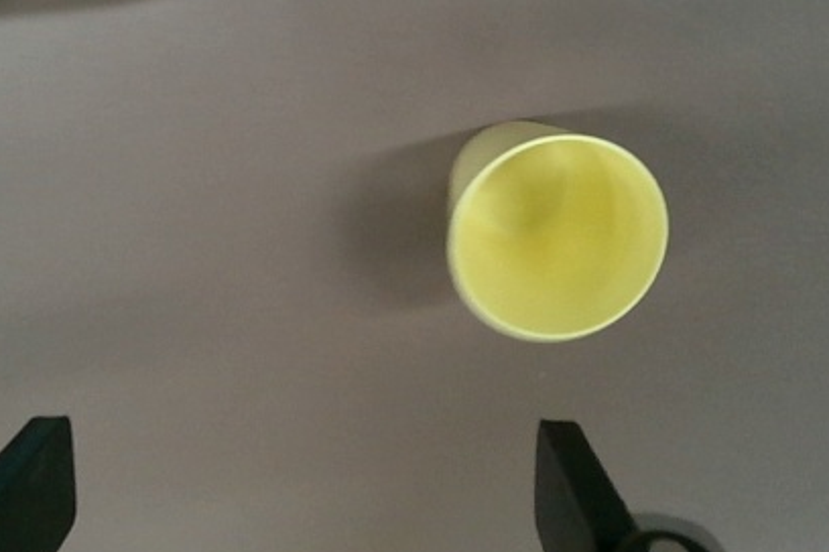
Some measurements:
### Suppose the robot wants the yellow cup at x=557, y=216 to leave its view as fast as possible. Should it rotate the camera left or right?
left

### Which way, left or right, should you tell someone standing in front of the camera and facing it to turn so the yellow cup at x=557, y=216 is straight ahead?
left

